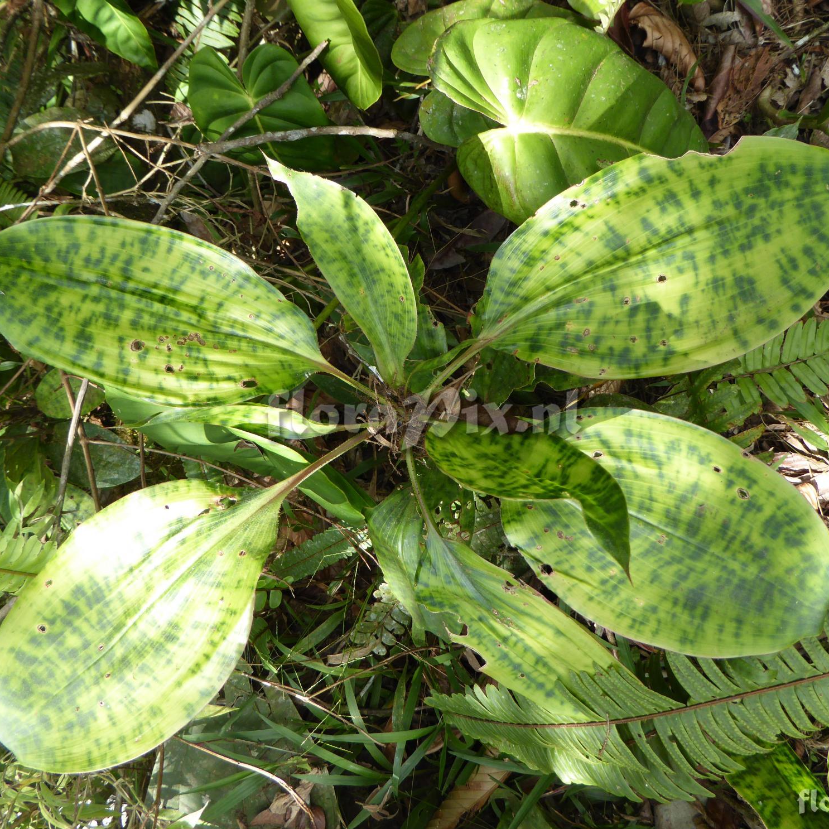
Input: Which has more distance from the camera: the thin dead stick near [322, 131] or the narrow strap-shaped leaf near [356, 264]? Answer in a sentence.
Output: The thin dead stick, it's more distant.
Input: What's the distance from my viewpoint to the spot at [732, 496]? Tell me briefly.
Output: Approximately 51.5 cm.
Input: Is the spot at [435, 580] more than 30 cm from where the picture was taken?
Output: Yes
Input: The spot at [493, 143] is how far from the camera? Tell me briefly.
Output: Around 59.7 cm.
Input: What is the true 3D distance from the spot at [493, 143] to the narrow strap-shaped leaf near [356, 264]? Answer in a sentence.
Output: It's about 15.0 cm.
